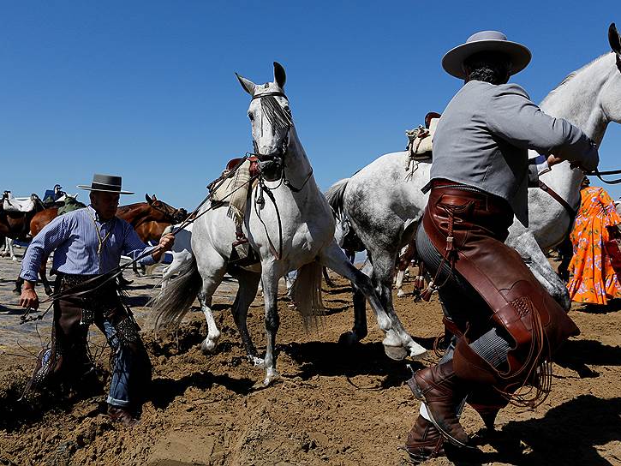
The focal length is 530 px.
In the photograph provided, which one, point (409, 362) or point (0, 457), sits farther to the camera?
point (409, 362)

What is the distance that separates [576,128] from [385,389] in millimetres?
2679

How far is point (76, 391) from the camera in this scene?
439 cm

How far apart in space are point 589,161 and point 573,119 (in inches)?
92.4

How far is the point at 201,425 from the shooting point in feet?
12.1

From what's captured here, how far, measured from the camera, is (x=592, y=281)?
8.49 meters

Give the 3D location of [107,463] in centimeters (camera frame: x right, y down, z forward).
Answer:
(-125, 142, 322)

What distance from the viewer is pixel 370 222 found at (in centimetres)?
596

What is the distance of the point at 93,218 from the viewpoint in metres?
4.10

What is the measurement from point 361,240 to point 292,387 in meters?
2.20

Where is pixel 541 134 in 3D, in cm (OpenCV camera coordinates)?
(103, -44, 246)

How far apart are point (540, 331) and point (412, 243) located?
18.5 ft

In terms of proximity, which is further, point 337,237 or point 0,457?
point 337,237

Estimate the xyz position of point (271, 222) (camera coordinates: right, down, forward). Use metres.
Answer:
(-0.36, -0.10, 4.87)

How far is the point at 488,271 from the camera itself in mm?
2535

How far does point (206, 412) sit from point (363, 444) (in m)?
1.30

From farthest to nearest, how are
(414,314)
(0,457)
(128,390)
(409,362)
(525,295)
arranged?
(414,314), (409,362), (128,390), (0,457), (525,295)

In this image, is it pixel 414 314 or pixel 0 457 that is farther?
pixel 414 314

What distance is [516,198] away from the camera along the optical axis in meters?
2.81

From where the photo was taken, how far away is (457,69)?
3.13m

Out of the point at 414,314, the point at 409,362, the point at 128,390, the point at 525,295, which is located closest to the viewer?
the point at 525,295

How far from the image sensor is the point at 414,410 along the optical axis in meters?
3.86

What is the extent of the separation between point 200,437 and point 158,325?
9.55 feet
